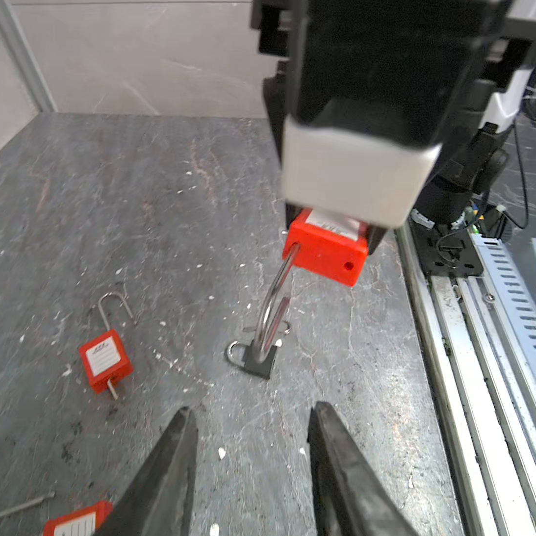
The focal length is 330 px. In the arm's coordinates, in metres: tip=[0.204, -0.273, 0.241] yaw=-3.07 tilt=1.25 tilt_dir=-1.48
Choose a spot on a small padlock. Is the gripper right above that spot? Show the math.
Small padlock: pixel (108, 365)
Where the gripper would land: (274, 532)
Offset right in the picture ≈ -0.158 m
Offset up in the picture ≈ 0.122 m
Picture right, in the arm's axes = (cos(yaw), sin(yaw)) = (cos(-3.07), sin(-3.07)) = (-0.997, -0.072)
Picture up, in the arm's axes = (-sin(yaw), cos(yaw)) = (0.072, -0.997)
Move = offset right × picture right + offset up × picture up = -0.158 × (-0.997, -0.072) + 0.122 × (0.072, -0.997) = (0.166, -0.110) m
Goal = tip + move = (0.204, -0.273) + (0.166, -0.110) = (0.370, -0.383) m
Distance to move = √(0.166² + (-0.110)²) = 0.199 m
Lined up (within 0.02 m)? 0.199 ≥ 0.02, so no
